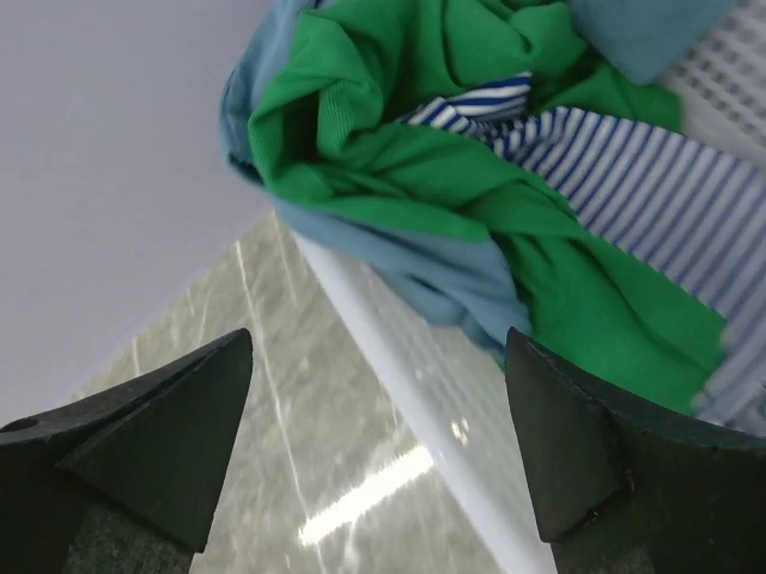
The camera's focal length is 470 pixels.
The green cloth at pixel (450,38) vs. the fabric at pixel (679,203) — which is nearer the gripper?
green cloth
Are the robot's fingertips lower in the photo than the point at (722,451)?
no
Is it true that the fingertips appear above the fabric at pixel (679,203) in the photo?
no
